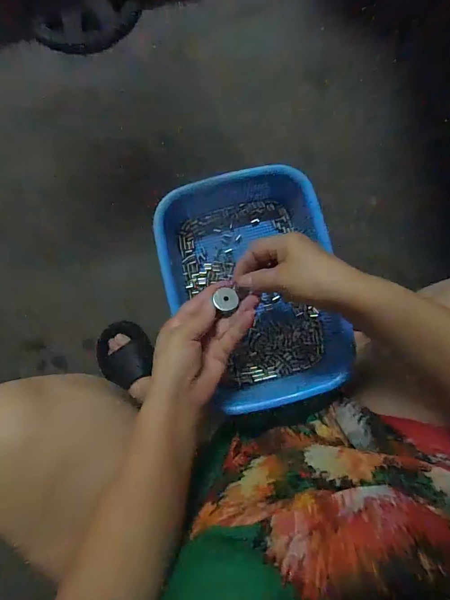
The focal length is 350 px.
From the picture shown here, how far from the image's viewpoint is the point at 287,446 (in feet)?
1.424

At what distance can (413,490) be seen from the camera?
34.5 cm

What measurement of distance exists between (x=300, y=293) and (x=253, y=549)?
0.224m

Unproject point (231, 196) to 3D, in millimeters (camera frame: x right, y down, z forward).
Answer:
(9, -145, 492)

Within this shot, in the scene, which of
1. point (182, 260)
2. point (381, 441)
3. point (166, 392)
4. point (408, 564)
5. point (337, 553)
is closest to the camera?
point (408, 564)

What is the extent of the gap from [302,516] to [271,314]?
0.251m

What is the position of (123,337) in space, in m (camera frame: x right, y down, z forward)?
(-0.204, 0.075, 0.702)

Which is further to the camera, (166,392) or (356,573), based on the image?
(166,392)

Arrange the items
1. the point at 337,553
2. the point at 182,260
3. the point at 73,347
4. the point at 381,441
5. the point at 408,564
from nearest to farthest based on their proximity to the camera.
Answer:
the point at 408,564
the point at 337,553
the point at 381,441
the point at 182,260
the point at 73,347

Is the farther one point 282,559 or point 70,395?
point 70,395

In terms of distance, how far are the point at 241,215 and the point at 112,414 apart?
30.6 centimetres

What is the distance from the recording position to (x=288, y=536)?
0.285 m

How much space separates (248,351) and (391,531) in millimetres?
272

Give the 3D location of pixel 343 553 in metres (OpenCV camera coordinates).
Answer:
(0.084, 0.181, 0.248)

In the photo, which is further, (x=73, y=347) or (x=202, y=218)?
(x=73, y=347)

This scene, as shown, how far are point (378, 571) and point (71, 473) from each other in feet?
0.891

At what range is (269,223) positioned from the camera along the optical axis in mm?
494

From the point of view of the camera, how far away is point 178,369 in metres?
0.334

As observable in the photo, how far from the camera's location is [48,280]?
737 millimetres

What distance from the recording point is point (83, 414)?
35.2 cm

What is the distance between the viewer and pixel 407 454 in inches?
14.44

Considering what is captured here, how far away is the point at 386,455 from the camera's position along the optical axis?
374mm

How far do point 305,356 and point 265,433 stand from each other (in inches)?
4.57
